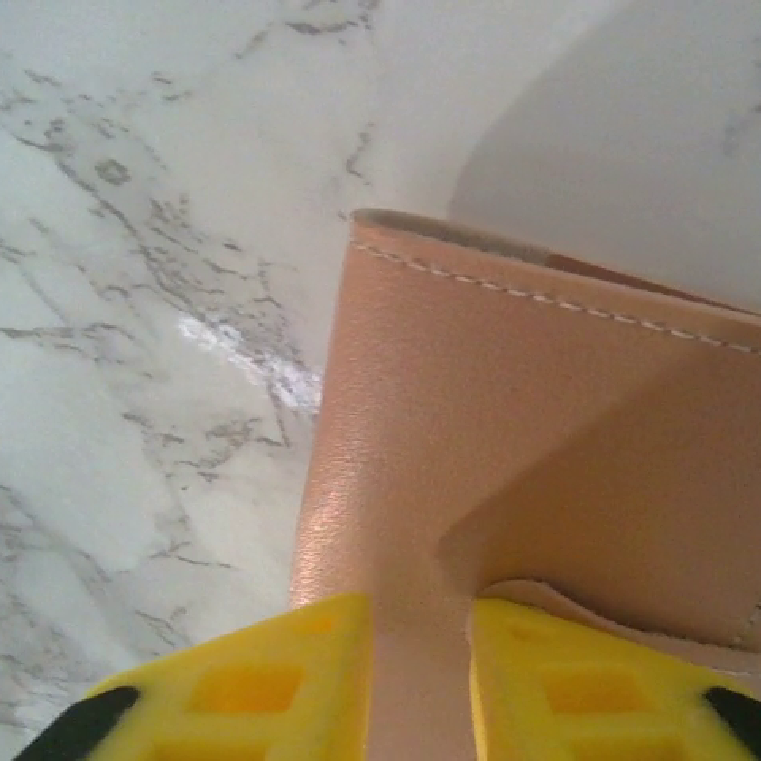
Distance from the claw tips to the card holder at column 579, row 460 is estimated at 3.7 cm.
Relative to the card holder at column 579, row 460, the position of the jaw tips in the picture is lower.
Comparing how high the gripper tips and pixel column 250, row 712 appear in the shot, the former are higher.
